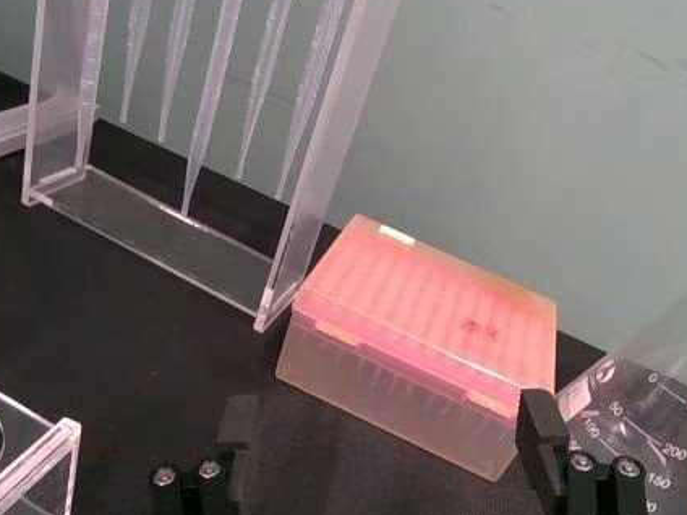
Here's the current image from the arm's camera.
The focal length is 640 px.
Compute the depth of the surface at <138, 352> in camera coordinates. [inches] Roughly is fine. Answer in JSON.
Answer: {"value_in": 11}
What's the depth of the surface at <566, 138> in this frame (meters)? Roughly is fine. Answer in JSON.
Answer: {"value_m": 0.65}
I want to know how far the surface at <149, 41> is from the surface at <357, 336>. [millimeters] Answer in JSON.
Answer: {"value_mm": 606}
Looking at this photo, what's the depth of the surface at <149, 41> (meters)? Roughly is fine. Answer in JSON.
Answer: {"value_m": 0.75}
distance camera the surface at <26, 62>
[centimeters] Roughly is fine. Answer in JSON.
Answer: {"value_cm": 82}
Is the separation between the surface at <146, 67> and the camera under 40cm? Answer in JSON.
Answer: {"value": false}
